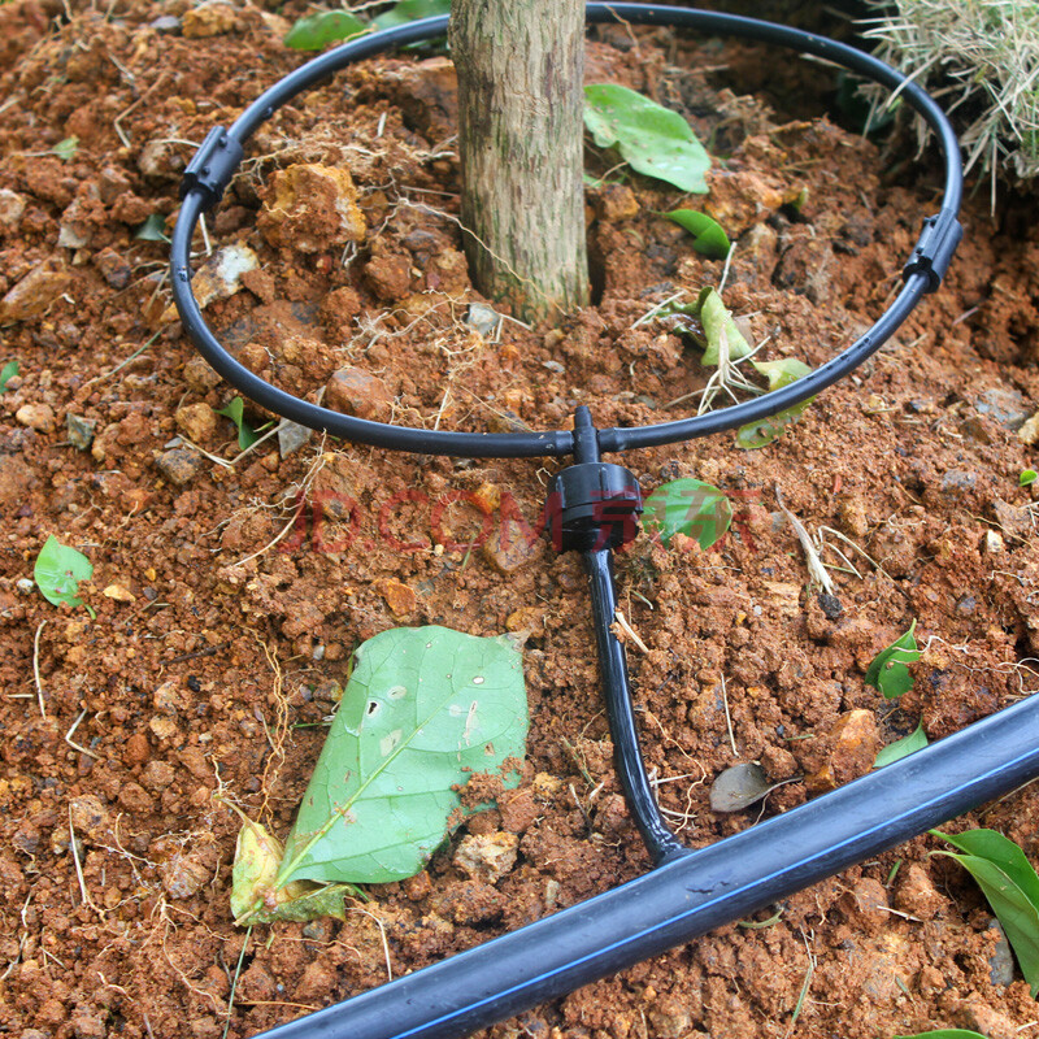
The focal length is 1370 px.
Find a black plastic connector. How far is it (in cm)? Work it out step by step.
Position in the image: (592, 507)
Endpoints: (544, 524), (640, 490)
Apparent size = √((640 - 544)² + (524 - 490)²) = 102 px
Physical size ≈ 3.1 cm
Depth = focal length · physical size / apparent size = 1370 · 3.1 / 102 = 41.6 cm
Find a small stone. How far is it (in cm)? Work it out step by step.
Position in the image: (311, 209)
Endpoints: (260, 213), (357, 205)
Apparent size = √((357 - 260)² + (213 - 205)²) = 97 px
Physical size ≈ 3.4 cm
Depth = focal length · physical size / apparent size = 1370 · 3.4 / 97 = 48.0 cm
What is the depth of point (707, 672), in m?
0.41
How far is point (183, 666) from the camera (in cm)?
42.2
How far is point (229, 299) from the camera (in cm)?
47.8
